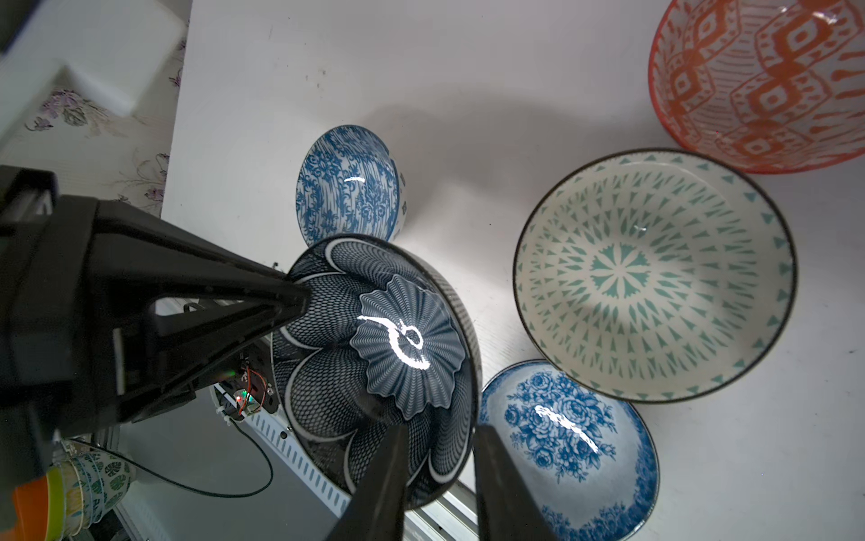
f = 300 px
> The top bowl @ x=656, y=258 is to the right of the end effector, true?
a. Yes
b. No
a.
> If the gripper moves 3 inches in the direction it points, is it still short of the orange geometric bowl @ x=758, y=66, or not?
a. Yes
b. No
a.
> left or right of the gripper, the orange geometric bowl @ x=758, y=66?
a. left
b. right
b.
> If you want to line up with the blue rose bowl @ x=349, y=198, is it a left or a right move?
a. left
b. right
a.
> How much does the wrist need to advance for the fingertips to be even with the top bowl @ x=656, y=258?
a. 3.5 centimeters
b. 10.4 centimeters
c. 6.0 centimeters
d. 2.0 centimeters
b.
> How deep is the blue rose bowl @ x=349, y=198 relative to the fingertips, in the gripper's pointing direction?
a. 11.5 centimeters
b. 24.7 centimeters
b.
